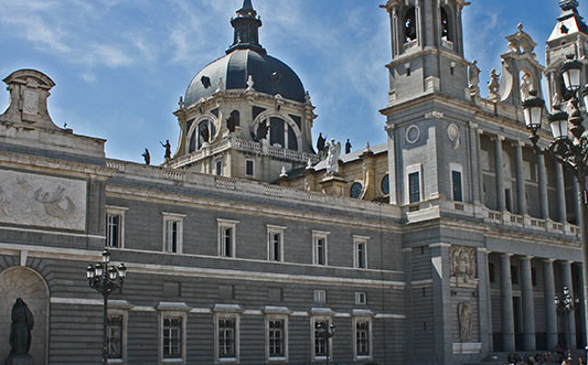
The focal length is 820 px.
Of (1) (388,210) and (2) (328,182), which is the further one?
(2) (328,182)

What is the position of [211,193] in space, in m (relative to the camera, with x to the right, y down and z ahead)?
(-4.49, 0.61, 44.87)

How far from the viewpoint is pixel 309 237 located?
4908cm

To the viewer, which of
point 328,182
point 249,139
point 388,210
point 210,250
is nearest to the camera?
point 210,250

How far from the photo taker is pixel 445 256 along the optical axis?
52007 mm

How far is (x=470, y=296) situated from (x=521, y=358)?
547cm

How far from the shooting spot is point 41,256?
115 ft

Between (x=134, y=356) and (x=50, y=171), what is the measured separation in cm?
1039

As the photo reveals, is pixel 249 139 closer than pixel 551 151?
No

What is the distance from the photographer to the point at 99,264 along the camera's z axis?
29.1 metres

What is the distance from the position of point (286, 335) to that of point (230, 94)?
36075 mm

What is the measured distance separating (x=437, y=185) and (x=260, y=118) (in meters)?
28.5

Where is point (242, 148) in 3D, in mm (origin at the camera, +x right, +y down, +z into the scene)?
(-4655, -3071, 74434)

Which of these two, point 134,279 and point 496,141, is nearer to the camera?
point 134,279

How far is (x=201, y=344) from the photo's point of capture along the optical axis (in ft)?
140

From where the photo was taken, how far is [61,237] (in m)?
35.7

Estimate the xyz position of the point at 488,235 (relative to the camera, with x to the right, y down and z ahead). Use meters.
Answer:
(13.50, 3.68, 56.52)

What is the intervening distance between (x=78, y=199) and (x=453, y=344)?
26.3 meters

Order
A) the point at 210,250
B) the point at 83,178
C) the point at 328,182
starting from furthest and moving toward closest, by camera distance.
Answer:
the point at 328,182
the point at 210,250
the point at 83,178

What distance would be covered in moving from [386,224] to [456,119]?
8.89 meters

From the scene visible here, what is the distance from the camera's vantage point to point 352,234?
51.5 m

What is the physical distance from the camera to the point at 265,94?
3104 inches

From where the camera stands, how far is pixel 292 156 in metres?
78.6
